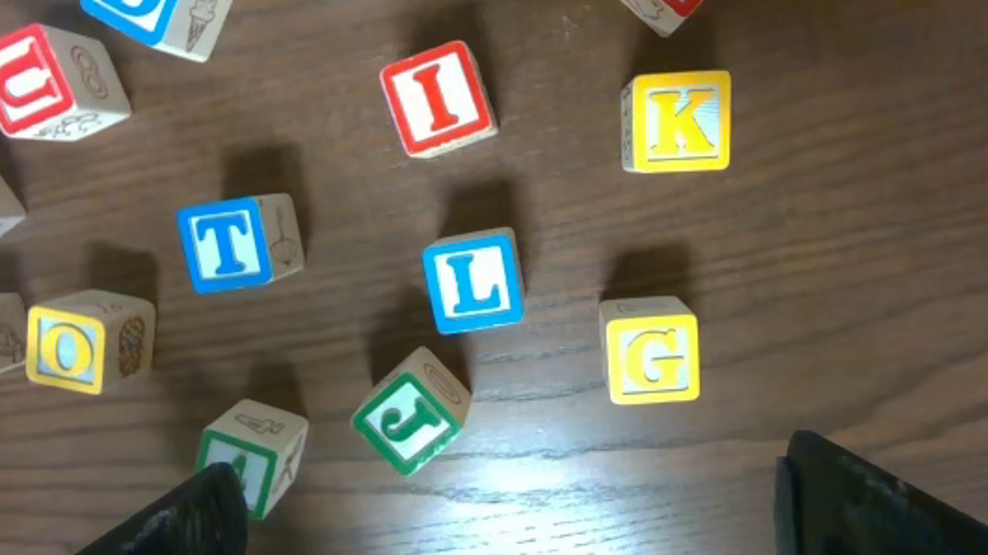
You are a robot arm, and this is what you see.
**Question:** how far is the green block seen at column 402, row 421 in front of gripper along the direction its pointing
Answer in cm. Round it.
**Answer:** 10

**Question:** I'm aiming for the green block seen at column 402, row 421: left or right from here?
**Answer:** left

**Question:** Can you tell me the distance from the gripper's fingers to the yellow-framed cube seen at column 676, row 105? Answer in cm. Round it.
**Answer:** 14

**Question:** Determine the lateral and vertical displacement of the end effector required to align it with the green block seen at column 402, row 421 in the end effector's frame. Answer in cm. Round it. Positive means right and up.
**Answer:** [-3, -6]

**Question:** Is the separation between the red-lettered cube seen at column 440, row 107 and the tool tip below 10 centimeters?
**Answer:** no

